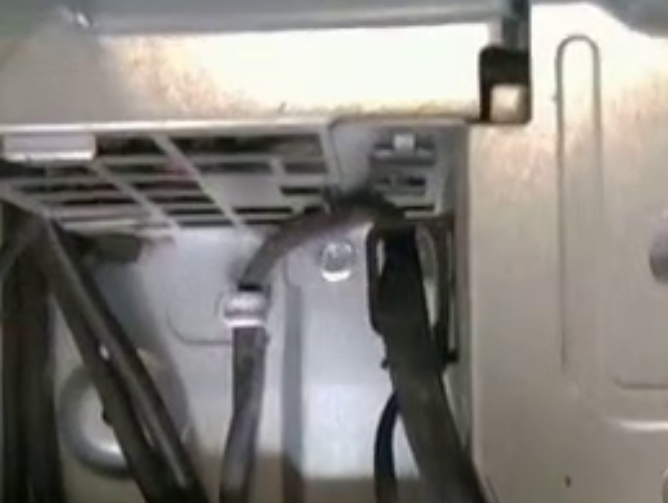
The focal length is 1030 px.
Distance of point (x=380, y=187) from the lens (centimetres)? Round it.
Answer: 16
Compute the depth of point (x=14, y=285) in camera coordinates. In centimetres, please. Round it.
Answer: 22
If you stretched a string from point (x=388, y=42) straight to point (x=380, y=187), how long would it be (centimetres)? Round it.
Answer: 4
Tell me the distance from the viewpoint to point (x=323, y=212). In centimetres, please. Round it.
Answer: 19
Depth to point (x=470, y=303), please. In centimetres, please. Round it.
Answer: 12
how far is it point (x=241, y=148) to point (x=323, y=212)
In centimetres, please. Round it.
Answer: 5
